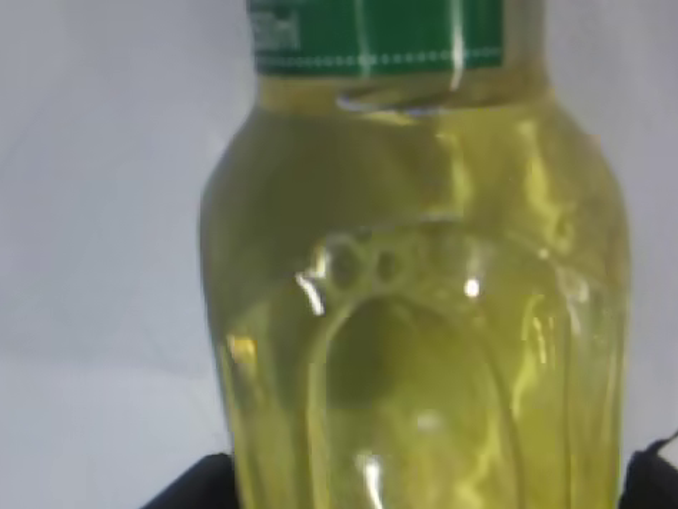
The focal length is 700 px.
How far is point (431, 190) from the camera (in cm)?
13.0
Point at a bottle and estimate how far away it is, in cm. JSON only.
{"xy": [415, 232], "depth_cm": 13.0}
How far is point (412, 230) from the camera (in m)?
0.13
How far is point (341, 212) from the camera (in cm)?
13.2
